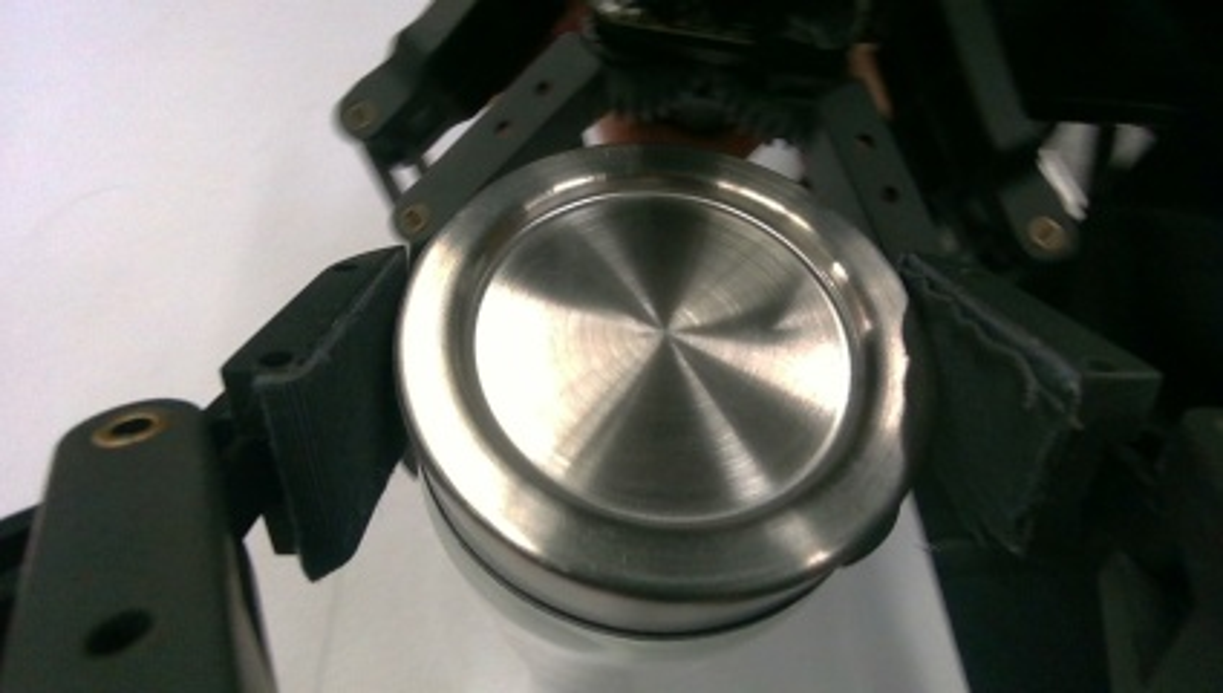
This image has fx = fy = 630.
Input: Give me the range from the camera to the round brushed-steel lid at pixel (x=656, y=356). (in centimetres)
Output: 8
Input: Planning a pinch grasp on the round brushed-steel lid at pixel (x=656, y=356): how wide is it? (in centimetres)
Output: 6
